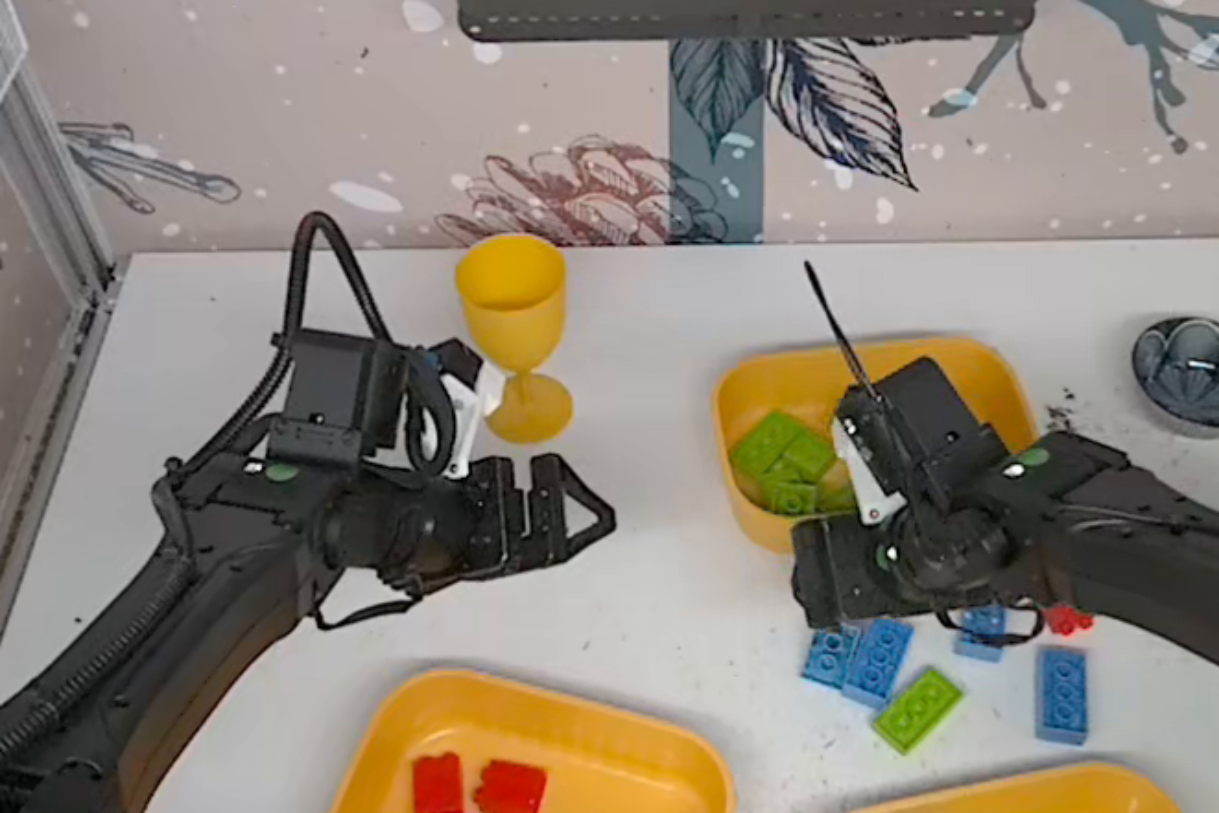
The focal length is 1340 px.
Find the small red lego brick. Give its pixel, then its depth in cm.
(436, 782), 91.0 cm
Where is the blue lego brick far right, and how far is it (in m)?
(1061, 671), 0.946 m
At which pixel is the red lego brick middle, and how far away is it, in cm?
(509, 789), 90.2 cm
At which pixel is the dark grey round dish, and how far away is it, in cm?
(1195, 369), 113.1 cm
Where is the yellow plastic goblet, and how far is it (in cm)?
(517, 281), 103.5 cm
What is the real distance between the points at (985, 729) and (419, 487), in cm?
44.7
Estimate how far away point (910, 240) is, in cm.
126.5
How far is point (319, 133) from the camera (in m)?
1.208
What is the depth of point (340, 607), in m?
0.722
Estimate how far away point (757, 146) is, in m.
1.221
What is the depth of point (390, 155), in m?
1.224
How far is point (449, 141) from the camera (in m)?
1.209
